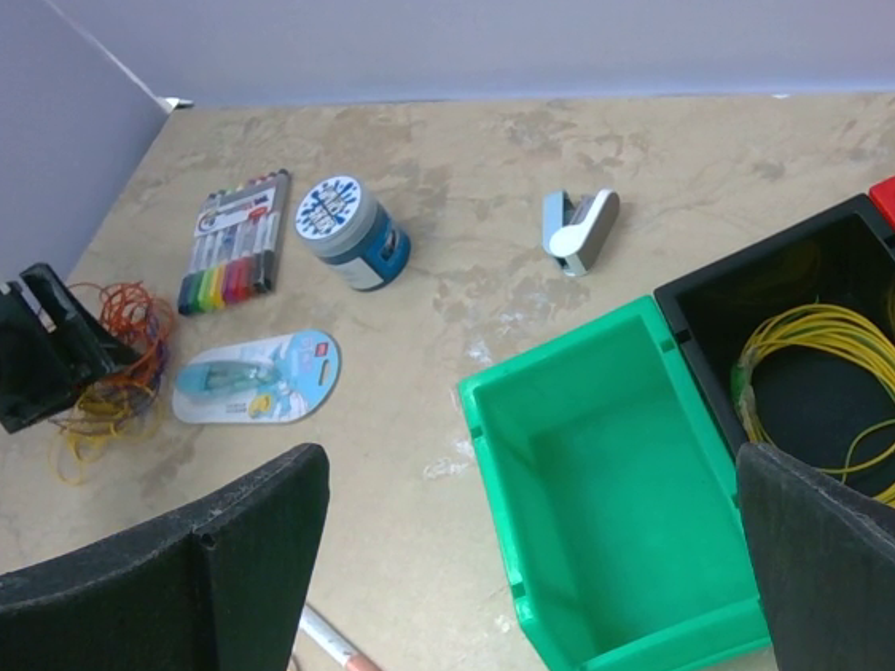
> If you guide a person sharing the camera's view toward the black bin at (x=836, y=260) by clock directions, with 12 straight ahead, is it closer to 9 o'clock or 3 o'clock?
3 o'clock
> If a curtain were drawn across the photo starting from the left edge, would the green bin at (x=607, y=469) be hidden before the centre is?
no
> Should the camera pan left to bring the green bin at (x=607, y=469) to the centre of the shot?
no
